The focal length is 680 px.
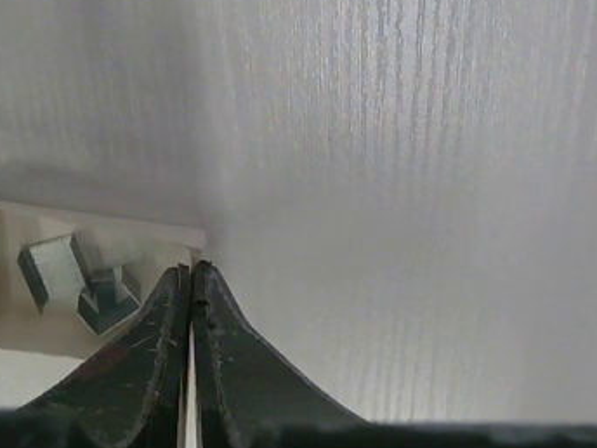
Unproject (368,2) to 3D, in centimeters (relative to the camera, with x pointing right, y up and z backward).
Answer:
(1.4, 4.4, -13.6)

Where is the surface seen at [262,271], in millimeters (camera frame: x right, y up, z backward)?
(-9, -11, -159)

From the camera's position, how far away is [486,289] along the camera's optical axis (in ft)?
0.551

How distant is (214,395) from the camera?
8.1 centimetres

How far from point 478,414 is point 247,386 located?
11.6 cm

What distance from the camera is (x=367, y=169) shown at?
151 millimetres

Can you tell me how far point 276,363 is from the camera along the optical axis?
0.093 meters

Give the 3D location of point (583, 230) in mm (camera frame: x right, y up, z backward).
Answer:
(64, -1, -164)

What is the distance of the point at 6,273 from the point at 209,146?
53 mm

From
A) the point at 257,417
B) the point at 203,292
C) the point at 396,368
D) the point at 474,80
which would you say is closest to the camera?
the point at 257,417

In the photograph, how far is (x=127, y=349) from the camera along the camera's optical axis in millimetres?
94

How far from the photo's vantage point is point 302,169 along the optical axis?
149mm

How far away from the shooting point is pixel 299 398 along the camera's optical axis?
0.081 metres

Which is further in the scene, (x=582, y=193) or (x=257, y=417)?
(x=582, y=193)

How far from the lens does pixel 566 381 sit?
0.598 feet

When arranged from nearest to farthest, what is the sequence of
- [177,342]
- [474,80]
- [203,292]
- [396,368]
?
1. [177,342]
2. [203,292]
3. [474,80]
4. [396,368]

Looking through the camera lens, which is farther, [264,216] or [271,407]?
[264,216]

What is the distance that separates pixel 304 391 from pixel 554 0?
99mm

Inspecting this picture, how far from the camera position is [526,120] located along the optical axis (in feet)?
0.495

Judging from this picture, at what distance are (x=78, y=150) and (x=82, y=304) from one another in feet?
0.114

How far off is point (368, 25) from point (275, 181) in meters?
0.038

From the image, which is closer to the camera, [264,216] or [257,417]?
[257,417]

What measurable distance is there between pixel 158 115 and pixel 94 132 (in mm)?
14
